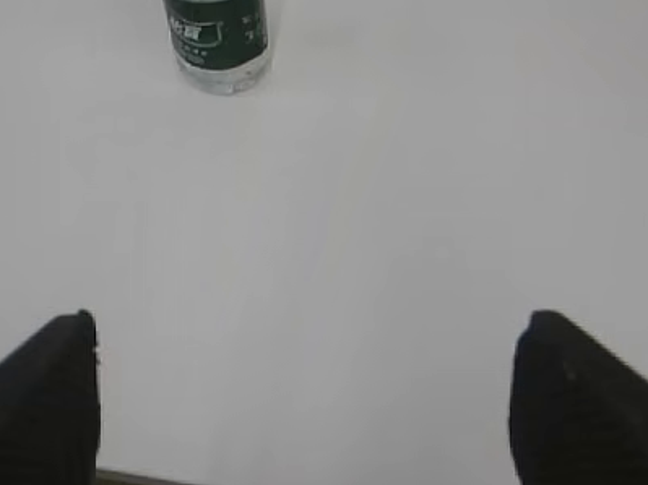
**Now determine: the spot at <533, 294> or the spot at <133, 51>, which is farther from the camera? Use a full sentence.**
Of the pair the spot at <533, 294> and the spot at <133, 51>, the one farther out is the spot at <133, 51>.

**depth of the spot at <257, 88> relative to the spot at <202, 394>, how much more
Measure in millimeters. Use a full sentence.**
From the camera, the spot at <257, 88> is more distant than the spot at <202, 394> by 105mm.

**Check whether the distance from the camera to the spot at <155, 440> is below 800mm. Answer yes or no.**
Yes.

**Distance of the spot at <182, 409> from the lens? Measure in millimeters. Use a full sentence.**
From where the picture was taken, the spot at <182, 409> is about 384mm away.

